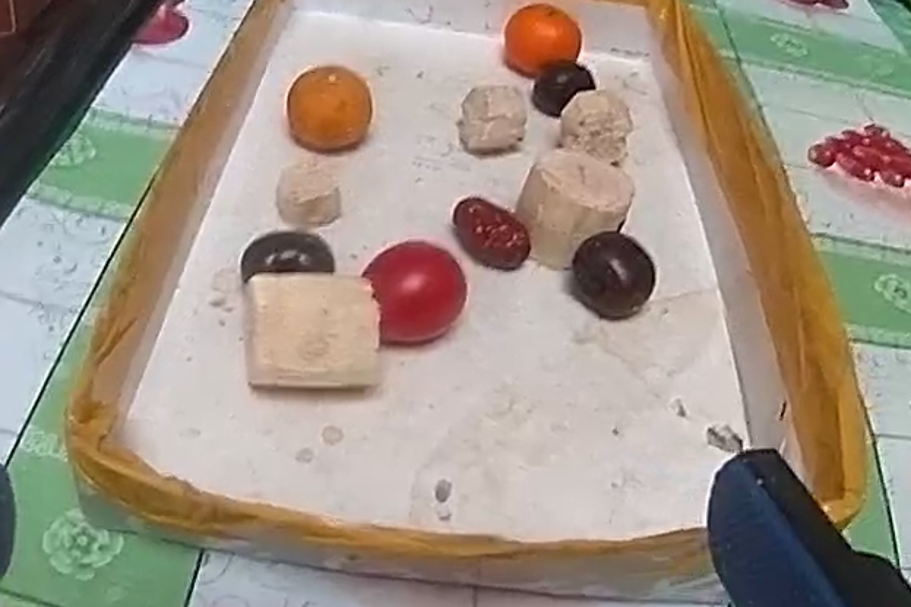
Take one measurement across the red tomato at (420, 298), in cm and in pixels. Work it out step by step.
True span ≈ 3.1 cm
Endpoints: (403, 241), (433, 342)
Span in the image = √((433 - 403)² + (342 - 241)²) = 105 px
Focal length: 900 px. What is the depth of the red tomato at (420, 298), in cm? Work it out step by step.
Distance from the camera = focal length · true span / span in the image = 900 · 3.1 / 105 = 26.6 cm
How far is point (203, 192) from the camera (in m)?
0.299
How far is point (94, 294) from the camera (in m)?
0.274
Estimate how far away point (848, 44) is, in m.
0.472
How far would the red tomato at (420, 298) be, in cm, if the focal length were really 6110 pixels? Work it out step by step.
Distance from the camera = focal length · true span / span in the image = 6110 · 3.1 / 105 = 180.4 cm
